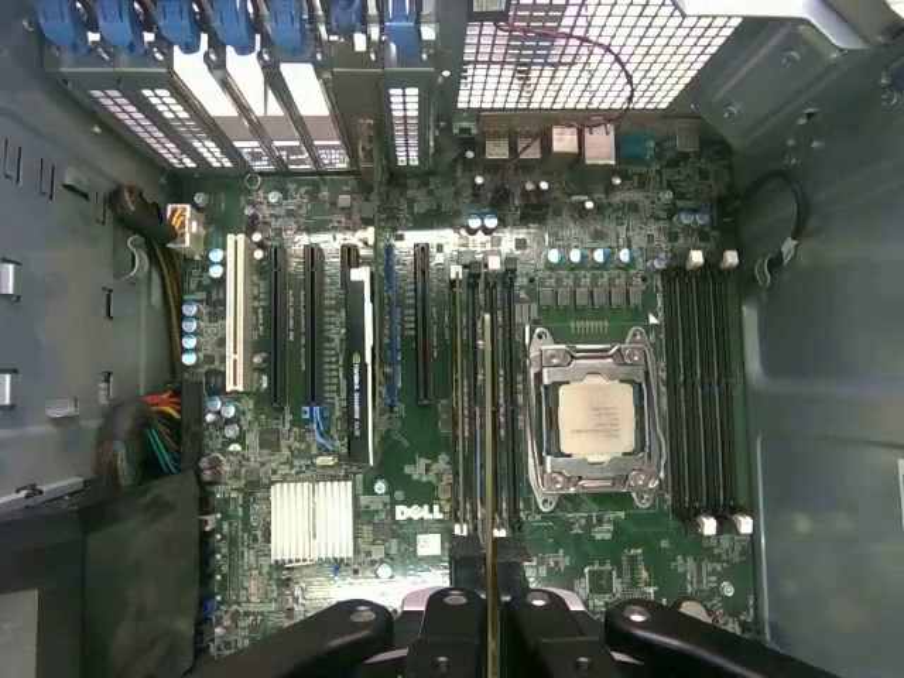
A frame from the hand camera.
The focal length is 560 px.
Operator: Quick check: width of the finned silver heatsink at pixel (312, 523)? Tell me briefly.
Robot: Somewhere near 0.04 m.
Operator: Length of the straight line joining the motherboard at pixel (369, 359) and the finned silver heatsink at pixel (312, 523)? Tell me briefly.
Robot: ~0.11 m
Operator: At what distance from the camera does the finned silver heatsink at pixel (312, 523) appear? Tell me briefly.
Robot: It's roughly 0.30 m from the lens.
